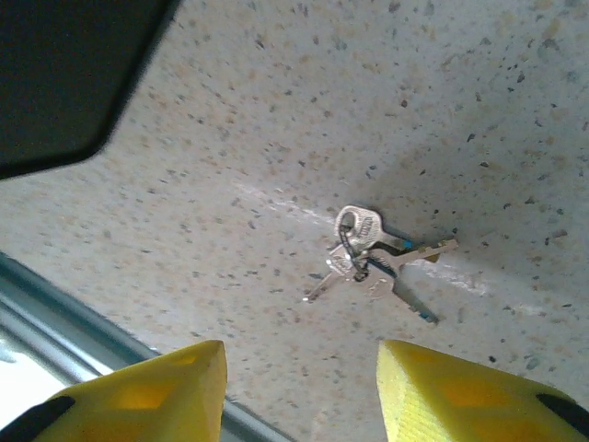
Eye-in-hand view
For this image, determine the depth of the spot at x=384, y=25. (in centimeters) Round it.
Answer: 11
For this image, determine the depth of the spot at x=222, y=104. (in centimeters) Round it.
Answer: 14
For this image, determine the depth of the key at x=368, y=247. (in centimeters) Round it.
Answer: 13
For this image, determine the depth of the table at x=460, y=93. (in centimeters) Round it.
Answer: 10
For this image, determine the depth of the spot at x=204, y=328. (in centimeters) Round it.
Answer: 19
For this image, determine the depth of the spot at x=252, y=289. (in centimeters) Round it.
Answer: 16
